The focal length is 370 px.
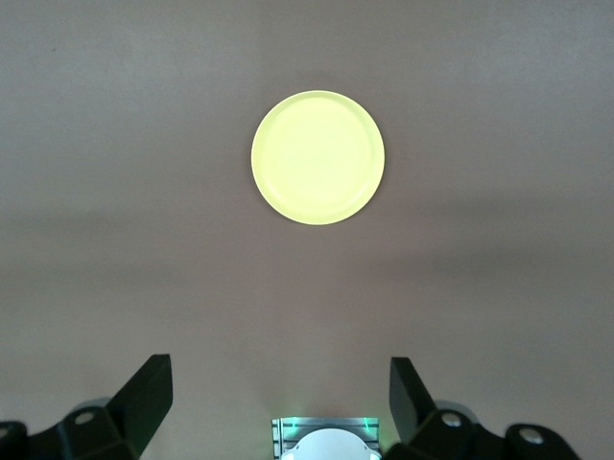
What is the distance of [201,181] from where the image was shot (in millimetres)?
542

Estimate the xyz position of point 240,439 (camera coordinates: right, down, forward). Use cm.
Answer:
(-12.5, 37.7, 66.7)

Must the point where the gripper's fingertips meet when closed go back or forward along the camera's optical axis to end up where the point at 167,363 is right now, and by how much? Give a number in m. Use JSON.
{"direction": "back", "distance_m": 0.019}

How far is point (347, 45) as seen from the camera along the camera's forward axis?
19.15 inches

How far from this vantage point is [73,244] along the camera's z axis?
0.573 m

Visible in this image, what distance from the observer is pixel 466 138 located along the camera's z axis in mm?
514

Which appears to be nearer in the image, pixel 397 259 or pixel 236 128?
pixel 236 128

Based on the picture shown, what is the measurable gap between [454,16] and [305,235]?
1.156 ft

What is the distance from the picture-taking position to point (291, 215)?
54.4 centimetres

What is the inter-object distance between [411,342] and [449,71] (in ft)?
1.347

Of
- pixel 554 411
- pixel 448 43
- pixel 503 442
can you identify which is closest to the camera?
pixel 503 442

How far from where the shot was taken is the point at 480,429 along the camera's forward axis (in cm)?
10.4

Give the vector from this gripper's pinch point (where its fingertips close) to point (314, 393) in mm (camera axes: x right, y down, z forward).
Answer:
(19, 218, 471)

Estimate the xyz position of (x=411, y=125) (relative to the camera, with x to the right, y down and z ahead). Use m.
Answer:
(0.141, -0.147, 0.512)

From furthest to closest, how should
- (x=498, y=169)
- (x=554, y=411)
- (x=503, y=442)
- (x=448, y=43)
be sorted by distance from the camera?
(x=554, y=411)
(x=498, y=169)
(x=448, y=43)
(x=503, y=442)

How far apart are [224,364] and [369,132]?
1.446ft

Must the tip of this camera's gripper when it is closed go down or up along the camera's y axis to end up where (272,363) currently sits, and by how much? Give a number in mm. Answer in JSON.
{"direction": "down", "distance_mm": 162}

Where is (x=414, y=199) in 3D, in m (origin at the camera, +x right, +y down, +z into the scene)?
(0.153, -0.046, 0.540)

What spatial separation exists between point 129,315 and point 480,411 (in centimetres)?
61.3

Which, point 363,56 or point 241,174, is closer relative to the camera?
point 363,56

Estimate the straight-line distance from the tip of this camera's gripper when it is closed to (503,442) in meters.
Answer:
0.090

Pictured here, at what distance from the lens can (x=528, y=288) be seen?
57.1cm

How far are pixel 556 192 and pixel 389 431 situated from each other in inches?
18.90

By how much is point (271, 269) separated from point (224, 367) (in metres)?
0.198

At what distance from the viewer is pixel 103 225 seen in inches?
22.19

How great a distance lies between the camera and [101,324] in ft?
2.000

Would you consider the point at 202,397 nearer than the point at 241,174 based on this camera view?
No
